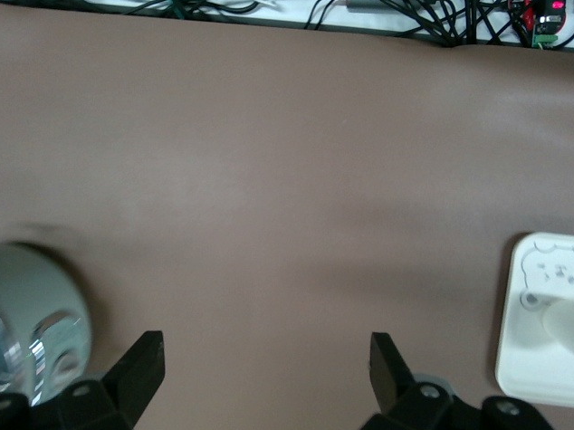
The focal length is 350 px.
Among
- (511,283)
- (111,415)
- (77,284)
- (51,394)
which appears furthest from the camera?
(77,284)

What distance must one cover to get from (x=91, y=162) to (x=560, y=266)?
64.2 cm

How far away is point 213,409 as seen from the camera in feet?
1.582

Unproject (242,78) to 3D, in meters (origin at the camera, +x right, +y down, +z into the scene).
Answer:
(-0.060, -0.182, 0.467)

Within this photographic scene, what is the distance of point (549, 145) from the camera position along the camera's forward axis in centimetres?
45.5

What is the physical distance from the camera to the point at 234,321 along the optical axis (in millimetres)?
477

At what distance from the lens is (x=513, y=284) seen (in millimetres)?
458

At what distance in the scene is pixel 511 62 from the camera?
1.490 ft

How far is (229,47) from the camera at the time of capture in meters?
0.466

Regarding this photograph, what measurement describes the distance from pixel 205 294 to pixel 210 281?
0.020m

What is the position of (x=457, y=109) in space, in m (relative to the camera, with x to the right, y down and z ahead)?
(0.224, -0.138, 0.458)

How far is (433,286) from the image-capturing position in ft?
1.528

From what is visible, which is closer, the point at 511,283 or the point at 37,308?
the point at 37,308

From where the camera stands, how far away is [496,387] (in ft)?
1.532

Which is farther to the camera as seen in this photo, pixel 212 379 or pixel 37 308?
pixel 212 379

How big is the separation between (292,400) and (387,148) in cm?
36.6

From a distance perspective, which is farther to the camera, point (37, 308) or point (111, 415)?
point (37, 308)

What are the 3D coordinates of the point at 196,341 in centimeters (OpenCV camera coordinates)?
(-12.5, 17.4, 48.0)

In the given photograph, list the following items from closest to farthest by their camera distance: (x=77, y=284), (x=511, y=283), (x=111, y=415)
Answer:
(x=111, y=415) → (x=511, y=283) → (x=77, y=284)

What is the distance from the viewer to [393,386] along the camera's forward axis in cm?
11.5

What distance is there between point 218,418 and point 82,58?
527 mm

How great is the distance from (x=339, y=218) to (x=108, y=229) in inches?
12.39

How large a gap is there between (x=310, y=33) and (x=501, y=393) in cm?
54.6
